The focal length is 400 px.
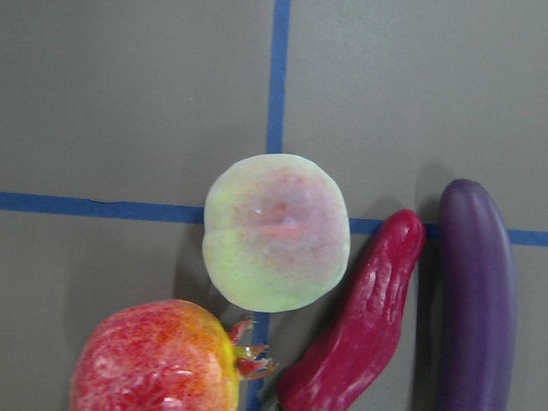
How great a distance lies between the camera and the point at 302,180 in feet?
0.59

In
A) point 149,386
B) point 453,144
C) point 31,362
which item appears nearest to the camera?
point 149,386

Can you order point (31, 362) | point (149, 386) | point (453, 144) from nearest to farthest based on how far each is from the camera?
point (149, 386) < point (31, 362) < point (453, 144)

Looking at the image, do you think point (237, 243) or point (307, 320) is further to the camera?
point (307, 320)

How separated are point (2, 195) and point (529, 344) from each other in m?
0.34

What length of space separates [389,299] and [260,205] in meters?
0.10

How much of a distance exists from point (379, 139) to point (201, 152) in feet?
0.36

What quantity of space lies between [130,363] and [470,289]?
7.31 inches

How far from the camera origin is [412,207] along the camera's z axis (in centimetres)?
25.5

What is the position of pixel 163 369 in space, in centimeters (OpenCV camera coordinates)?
(-4.6, 6.7, 16.4)

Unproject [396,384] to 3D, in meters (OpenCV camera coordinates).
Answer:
(0.078, 0.112, 0.251)

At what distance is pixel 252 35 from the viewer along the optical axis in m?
0.24

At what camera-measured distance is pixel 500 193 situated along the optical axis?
26.3 cm

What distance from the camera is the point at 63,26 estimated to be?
224 millimetres

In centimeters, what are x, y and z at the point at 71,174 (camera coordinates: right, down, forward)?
(-11.4, -1.9, 22.3)

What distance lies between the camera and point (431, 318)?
0.840 feet

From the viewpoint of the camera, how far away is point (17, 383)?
0.711 feet

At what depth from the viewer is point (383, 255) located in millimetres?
229

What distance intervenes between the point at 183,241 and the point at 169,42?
0.384 feet

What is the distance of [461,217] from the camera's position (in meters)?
0.23

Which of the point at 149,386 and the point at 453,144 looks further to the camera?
the point at 453,144

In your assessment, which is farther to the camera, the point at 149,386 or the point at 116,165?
the point at 116,165

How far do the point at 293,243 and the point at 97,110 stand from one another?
141 millimetres
